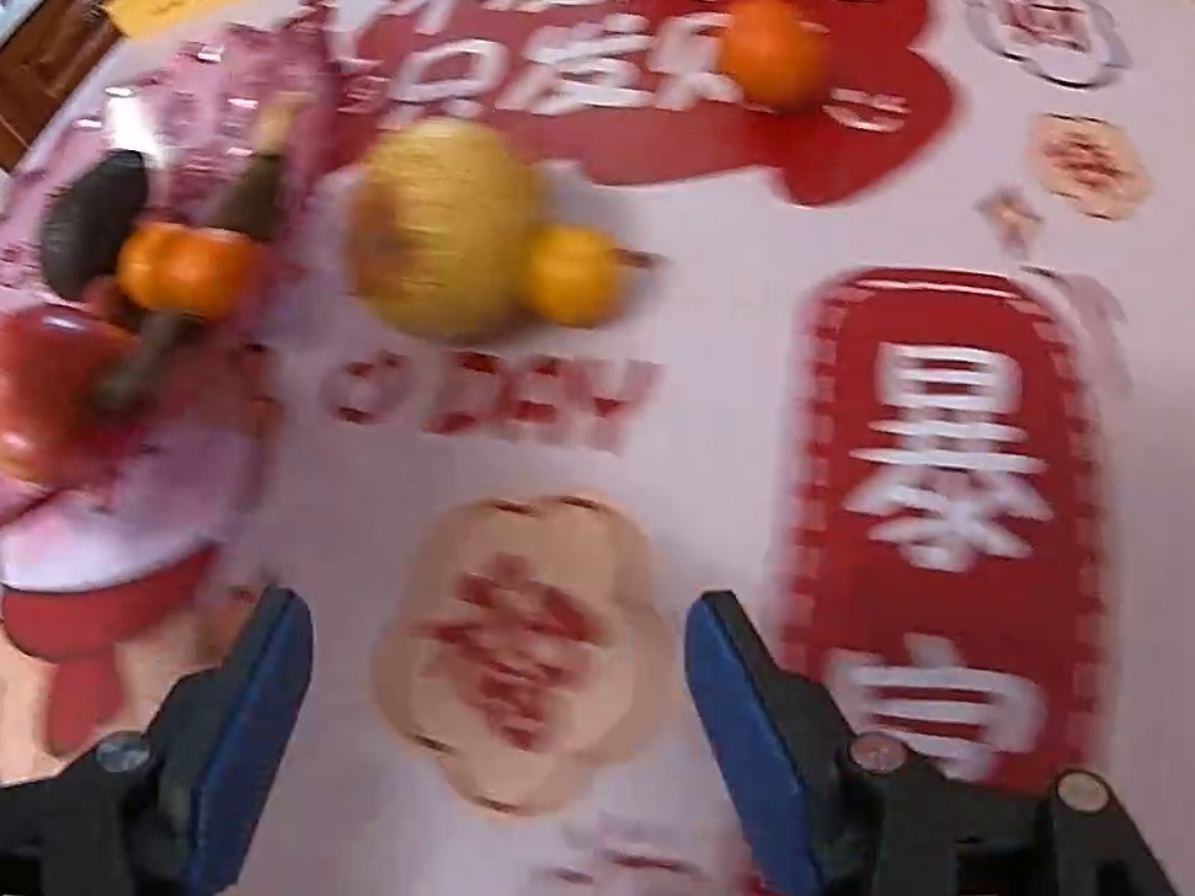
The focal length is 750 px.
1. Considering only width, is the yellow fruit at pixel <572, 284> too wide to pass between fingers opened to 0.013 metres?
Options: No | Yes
Yes
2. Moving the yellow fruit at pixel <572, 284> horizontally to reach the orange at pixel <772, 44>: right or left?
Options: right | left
right
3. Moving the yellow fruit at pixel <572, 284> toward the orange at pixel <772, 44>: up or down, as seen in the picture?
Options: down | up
up
